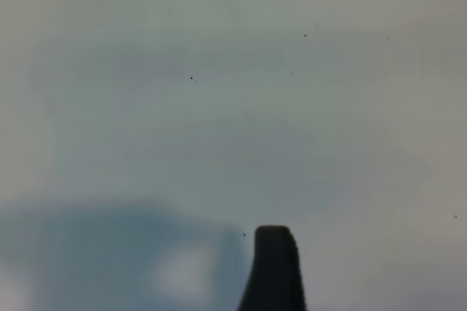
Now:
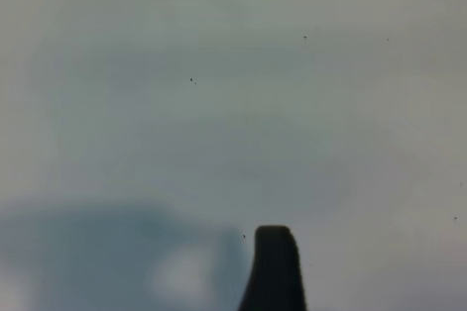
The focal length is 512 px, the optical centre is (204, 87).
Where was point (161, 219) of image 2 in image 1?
[160, 219]
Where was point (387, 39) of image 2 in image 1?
[387, 38]
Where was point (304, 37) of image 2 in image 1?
[305, 36]
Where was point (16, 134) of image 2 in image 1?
[16, 133]
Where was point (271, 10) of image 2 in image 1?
[271, 9]
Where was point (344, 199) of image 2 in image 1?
[344, 199]
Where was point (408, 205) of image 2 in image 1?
[407, 205]
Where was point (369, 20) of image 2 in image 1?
[369, 19]
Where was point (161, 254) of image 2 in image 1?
[160, 253]
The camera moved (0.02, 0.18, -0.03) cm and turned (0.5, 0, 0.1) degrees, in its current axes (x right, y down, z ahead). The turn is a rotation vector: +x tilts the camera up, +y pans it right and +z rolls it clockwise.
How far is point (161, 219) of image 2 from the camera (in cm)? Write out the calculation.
In image 1: (160, 219)
Lens distortion: small
Without the rotation = (160, 219) rotated by (-0.5, 0, -0.1) degrees = (160, 224)
Shift in y = 224 − 219 = 5 px, too small to triangulate
Depth by eye ≈ 21.2 cm
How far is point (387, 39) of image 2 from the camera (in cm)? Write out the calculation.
In image 1: (387, 38)
Lens distortion: small
Without the rotation = (387, 38) rotated by (-0.5, 0, -0.1) degrees = (387, 42)
Shift in y = 42 − 39 = 3 px, too small to triangulate
Depth by eye ≈ 25.0 cm
